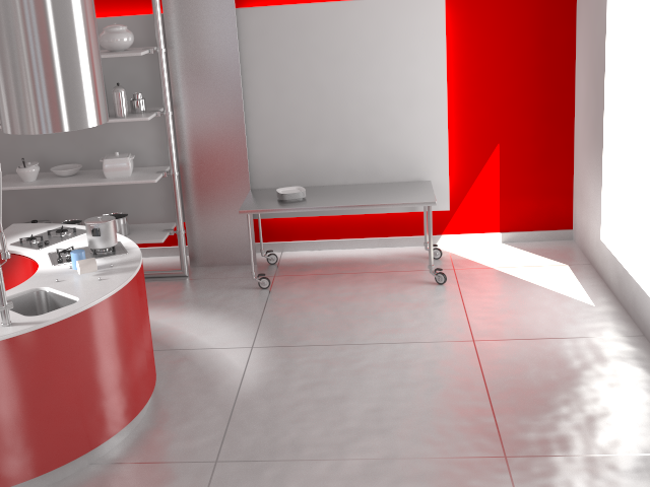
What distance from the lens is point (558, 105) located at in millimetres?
7787

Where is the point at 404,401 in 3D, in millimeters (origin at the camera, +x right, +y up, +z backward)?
(465, -924, -5302)

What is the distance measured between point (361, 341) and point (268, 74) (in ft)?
8.47

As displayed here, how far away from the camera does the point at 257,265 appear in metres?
7.93

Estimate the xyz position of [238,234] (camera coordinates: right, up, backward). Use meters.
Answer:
(-0.76, 0.08, -7.88)

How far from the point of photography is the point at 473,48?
25.2ft

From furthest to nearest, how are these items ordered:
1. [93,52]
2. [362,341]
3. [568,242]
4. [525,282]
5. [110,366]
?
[568,242] > [525,282] > [362,341] > [93,52] > [110,366]

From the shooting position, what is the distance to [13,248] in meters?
5.71

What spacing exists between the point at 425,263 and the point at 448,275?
38cm

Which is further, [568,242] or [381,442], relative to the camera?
[568,242]

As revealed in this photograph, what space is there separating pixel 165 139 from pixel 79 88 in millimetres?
2522

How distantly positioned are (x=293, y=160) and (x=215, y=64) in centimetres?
104

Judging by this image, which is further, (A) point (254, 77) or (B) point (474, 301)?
(A) point (254, 77)

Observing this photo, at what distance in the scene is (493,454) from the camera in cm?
469

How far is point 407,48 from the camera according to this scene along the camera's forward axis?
741 centimetres

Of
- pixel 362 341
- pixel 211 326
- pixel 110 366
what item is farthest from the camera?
pixel 211 326

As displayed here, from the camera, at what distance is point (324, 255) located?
8101mm

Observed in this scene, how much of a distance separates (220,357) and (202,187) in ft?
7.09

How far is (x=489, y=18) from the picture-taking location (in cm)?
760

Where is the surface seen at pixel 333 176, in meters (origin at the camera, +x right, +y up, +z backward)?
(0.07, 0.58, -7.75)

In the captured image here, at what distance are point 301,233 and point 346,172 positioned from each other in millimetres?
821

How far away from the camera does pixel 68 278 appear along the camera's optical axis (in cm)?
505

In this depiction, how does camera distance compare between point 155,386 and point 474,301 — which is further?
point 474,301
